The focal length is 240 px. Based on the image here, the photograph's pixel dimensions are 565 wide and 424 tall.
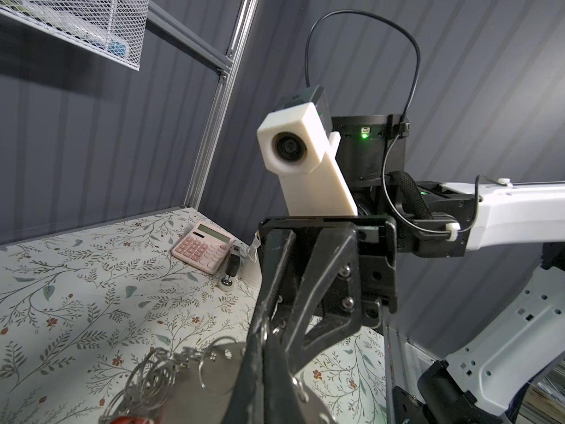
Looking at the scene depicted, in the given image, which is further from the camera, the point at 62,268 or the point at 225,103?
the point at 225,103

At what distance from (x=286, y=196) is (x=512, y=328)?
376 mm

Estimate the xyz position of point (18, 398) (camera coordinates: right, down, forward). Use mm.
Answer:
(-299, 197, 243)

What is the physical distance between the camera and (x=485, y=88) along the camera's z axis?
1.862ft

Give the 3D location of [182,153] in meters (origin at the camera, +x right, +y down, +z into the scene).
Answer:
(-0.322, -0.174, 0.731)

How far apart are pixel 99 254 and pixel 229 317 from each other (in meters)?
0.298

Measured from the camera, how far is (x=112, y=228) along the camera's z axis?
1.804ft

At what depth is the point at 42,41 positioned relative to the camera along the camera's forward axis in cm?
34.2

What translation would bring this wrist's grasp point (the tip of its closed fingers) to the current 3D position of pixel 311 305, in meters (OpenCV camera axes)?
(0.024, -0.005, 0.033)

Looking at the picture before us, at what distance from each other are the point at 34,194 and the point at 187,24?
483 millimetres

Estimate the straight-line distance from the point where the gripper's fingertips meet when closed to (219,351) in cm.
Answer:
2.9

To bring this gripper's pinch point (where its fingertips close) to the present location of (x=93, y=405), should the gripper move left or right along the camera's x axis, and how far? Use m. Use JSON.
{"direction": "left", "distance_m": 0.221}

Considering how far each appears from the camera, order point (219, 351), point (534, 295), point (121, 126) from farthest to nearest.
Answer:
point (121, 126) → point (534, 295) → point (219, 351)

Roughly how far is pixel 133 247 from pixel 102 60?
0.365 metres

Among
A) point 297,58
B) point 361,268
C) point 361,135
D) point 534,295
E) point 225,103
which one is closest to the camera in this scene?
point 361,268

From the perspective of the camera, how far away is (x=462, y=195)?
270mm

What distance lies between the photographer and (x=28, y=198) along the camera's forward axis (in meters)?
0.412

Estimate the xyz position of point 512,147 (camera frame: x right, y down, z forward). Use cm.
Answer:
(49.9, -13.2, 56.9)

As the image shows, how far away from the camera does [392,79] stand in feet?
2.029

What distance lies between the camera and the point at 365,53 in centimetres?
62.7

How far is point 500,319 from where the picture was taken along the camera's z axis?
36.6 centimetres

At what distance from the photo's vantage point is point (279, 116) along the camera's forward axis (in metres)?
0.139

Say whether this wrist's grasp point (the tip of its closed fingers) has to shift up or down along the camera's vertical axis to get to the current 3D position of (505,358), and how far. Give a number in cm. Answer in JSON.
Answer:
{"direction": "down", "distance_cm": 12.9}

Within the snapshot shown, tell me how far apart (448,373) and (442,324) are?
332 mm

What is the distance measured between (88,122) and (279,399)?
1.947ft

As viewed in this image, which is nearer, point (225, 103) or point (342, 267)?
point (342, 267)

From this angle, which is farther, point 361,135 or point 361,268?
point 361,135
